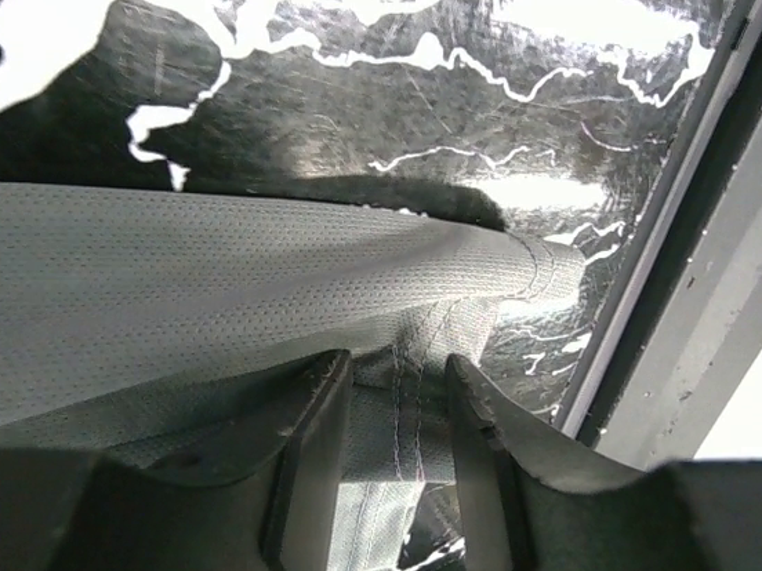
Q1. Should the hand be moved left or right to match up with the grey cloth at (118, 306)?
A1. left

